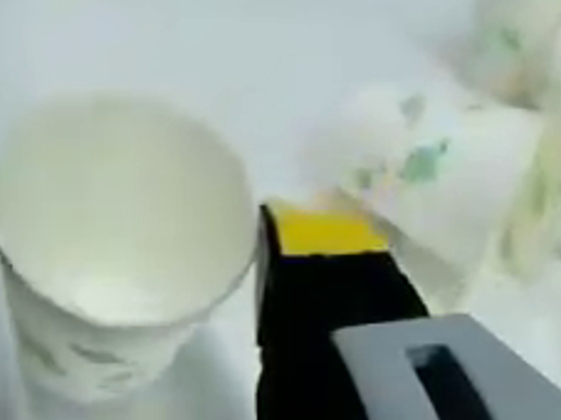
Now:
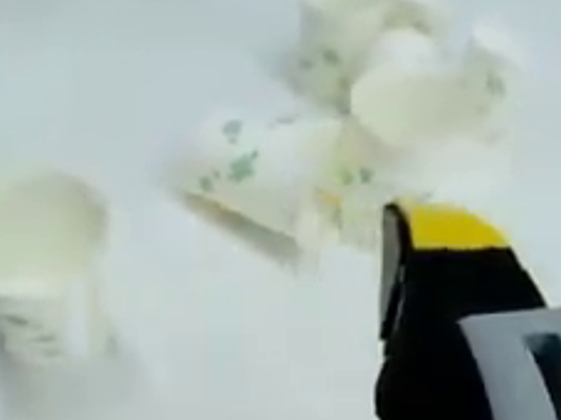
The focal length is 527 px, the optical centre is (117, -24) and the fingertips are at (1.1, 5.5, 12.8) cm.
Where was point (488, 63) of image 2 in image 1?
out of view
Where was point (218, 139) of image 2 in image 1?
[392, 118]
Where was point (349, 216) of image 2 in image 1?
[521, 247]
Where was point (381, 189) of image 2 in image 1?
out of view
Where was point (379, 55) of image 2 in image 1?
out of view
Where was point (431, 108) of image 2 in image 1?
out of view
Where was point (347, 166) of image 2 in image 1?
[546, 182]
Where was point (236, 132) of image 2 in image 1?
[416, 112]
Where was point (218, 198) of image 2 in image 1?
[372, 201]
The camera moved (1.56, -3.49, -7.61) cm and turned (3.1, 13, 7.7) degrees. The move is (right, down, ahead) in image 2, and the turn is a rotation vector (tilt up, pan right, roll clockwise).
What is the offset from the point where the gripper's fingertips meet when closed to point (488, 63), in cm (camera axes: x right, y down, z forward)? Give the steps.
Same point in image 1: out of view, so can't triangulate
Estimated depth: about 26.8 cm
Right of the camera: about 23.3 cm
Down from the camera: about 5.5 cm
From the fingertips = (right, down, depth) - fingertips = (23.3, 5.5, 26.8) - (1.1, 5.5, 12.8) = (22.2, 0.0, 14.0) cm
If I closed now, would that point be between the fingertips? no
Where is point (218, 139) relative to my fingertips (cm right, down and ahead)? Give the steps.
Same point in image 1: (392, 118)
Lens distortion: too large to triangulate
Estimated depth: about 27.1 cm
Right of the camera: about 5.5 cm
Down from the camera: about 8.8 cm
From the fingertips = (right, down, depth) - fingertips = (5.5, 8.8, 27.1) - (1.1, 5.5, 12.8) = (4.4, 3.3, 14.3) cm
If I closed now, would that point be between the fingertips? no
